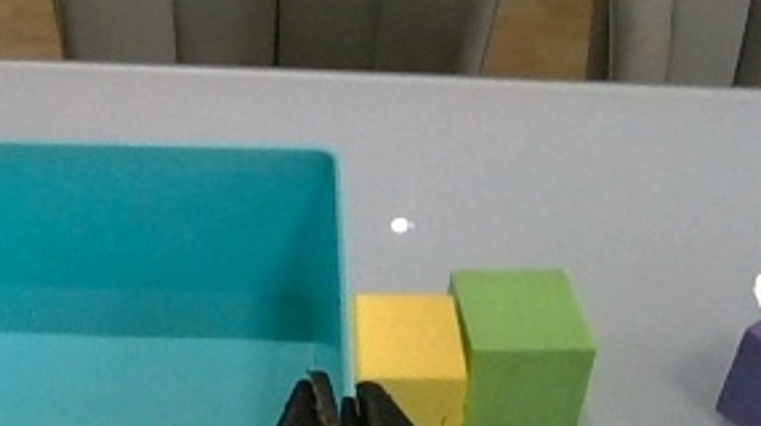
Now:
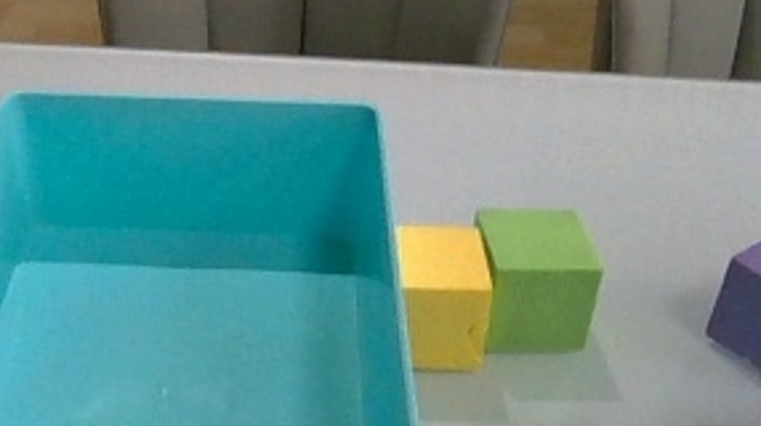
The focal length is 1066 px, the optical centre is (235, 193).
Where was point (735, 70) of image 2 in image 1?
[742, 63]
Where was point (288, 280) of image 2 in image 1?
[240, 351]
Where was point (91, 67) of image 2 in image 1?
[30, 91]
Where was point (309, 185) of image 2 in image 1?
[263, 236]
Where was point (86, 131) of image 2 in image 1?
[5, 181]
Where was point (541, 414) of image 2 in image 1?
out of view
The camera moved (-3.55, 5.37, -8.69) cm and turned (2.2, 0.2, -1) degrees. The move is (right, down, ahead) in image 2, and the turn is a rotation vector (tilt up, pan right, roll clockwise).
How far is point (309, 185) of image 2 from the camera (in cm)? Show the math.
Match in image 1: (263, 236)
Lens distortion: small
With the camera's turn undone = (263, 236) rotated by (-2.2, -0.2, 1) degrees = (258, 278)
Parallax in y = 278 - 185 = 93 px
Pixels from centre = 278 - 193 = 85 px
Depth = (focal length * move down - pixels from centre * move ahead) / parallax = (1066 * 5.37 - 85 * (-8.69)) / 93 = (5724.42 - (-738.65)) / 93 = 6463.07 / 93 = 69.5 cm
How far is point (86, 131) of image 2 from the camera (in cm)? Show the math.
Match in image 1: (5, 181)
Lens distortion: small
With the camera's turn undone = (5, 181) rotated by (-2.2, -0.2, 1) degrees = (1, 218)
Parallax in y = 218 - 131 = 87 px
Pixels from centre = 218 - 193 = 25 px
Depth = (focal length * move down - pixels from centre * move ahead) / parallax = (1066 * 5.37 - 25 * (-8.69)) / 87 = (5724.42 - (-217.25)) / 87 = 5941.67 / 87 = 68.3 cm
